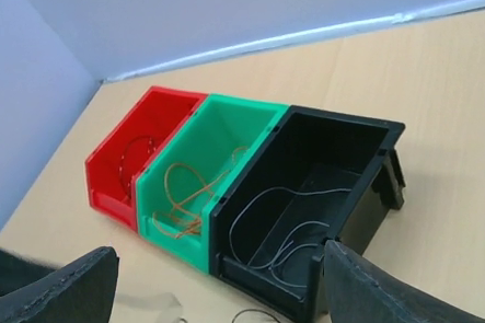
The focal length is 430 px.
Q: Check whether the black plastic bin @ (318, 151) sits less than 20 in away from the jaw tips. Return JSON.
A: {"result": true}
